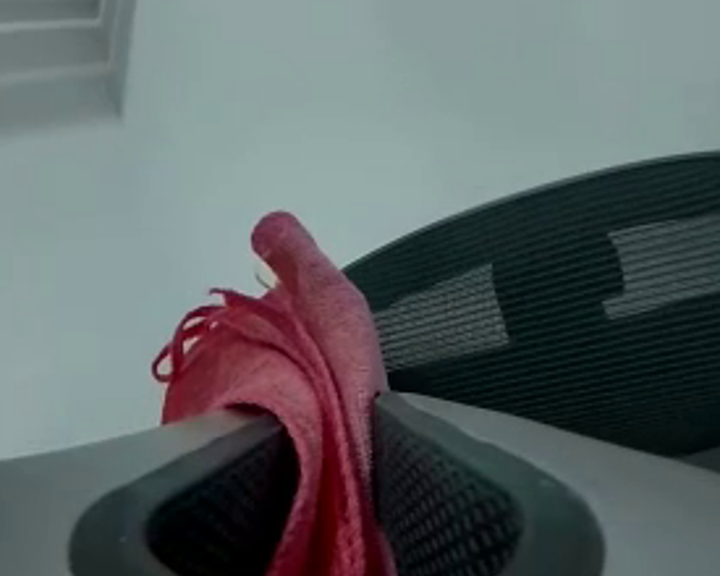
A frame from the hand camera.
Q1. Along the viewing direction, how far away is the red cloth at 312,454?
(A) 10.3 cm
(B) 6.0 cm
A1. A

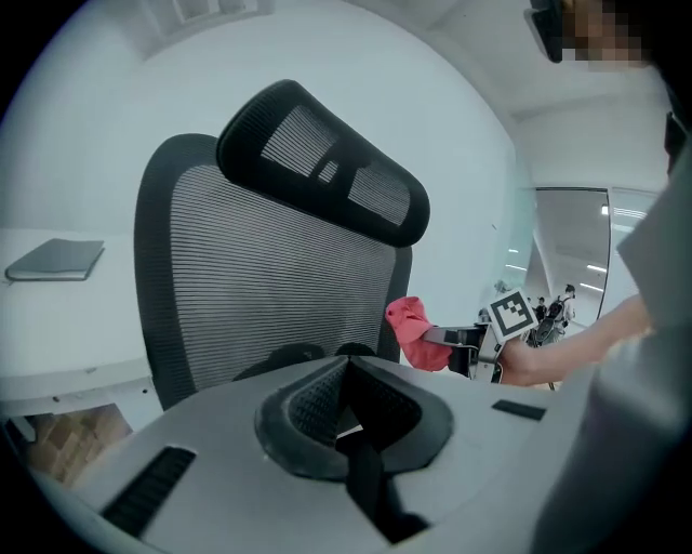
Q2. Along the viewing direction, how far away is the cloth at 414,333?
(A) 15.8 cm
(B) 27.6 cm
A2. B

